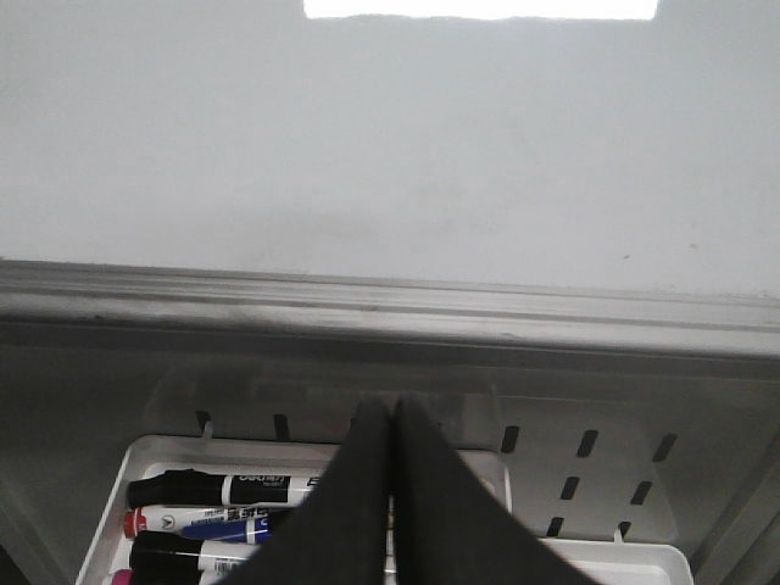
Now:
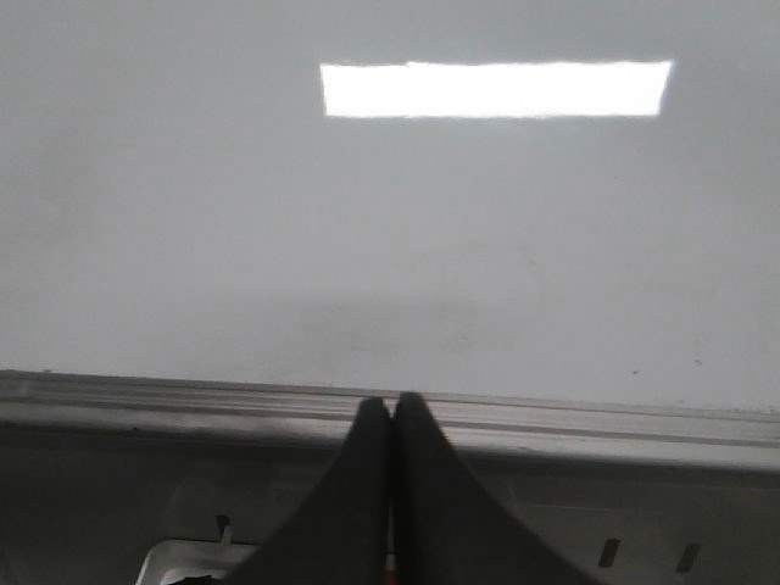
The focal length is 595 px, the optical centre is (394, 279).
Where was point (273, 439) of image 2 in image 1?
[245, 327]
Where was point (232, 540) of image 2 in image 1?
[213, 435]
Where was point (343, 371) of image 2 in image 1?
[318, 257]
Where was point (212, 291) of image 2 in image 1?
[173, 171]
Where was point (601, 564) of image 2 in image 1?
[579, 455]
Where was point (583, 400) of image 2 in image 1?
[570, 285]
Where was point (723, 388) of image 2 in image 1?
[717, 272]
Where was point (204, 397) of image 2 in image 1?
[169, 285]
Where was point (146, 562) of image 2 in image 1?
[127, 456]
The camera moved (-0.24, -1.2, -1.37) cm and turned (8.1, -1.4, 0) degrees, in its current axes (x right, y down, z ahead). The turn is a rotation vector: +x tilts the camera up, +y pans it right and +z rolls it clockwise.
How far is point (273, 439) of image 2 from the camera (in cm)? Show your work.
Match in image 1: (245, 327)
Lens distortion: small
Without the rotation = (245, 327) rotated by (-8.1, 1.4, 0) degrees = (257, 413)
Shift in y = 413 − 439 = -26 px
Pixels from centre = 413 − 279 = 134 px
Depth = (focal length × move down − pixels from centre × move ahead) / shift = (595 × (-1.2) − 134 × (-1.37)) / (-26) = (-714 − (-183.58)) / (-26) = -530.42 / (-26) = 20.4 cm
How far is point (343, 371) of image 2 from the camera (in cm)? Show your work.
Match in image 1: (318, 257)
Lens distortion: small
Without the rotation = (318, 257) rotated by (-8.1, 1.4, 0) degrees = (332, 341)
Shift in y = 341 − 371 = -30 px
Pixels from centre = 341 − 279 = 62 px
Depth = (focal length × move down − pixels from centre × move ahead) / shift = (595 × (-1.2) − 62 × (-1.37)) / (-30) = (-714 − (-84.94)) / (-30) = -629.06 / (-30) = 21.0 cm
